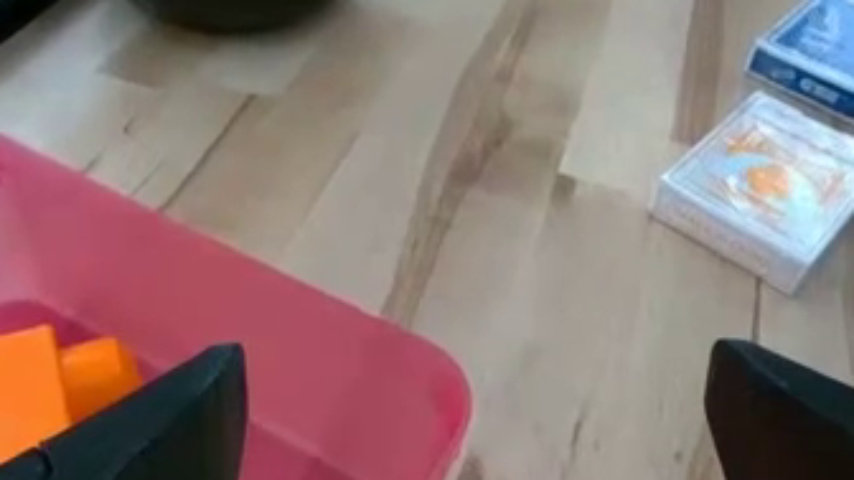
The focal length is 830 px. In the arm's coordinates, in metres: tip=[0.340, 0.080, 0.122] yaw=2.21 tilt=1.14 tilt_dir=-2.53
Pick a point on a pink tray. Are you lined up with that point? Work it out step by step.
Pink tray: pixel (354, 377)
Spot straight below the gripper: below the image
Error right in the image ≈ -0.018 m
Error up in the image ≈ 0.067 m
Image right, in the arm's axes = (cos(yaw), sin(yaw)) = (cos(2.21), sin(2.21)) = (-0.597, 0.803)
Image up, in the arm's axes = (-sin(yaw), cos(yaw)) = (-0.803, -0.597)
Move = error right × image right + error up × image up = -0.018 × (-0.597, 0.803) + 0.067 × (-0.803, -0.597) = (-0.043, -0.054) m
New position = tip + move = (0.340, 0.080) + (-0.043, -0.054) = (0.297, 0.026) m
Length of the move = √((-0.043)² + (-0.054)²) = 0.069 m
Lined up (within 0.02 m)? 0.069 ≥ 0.02, so no
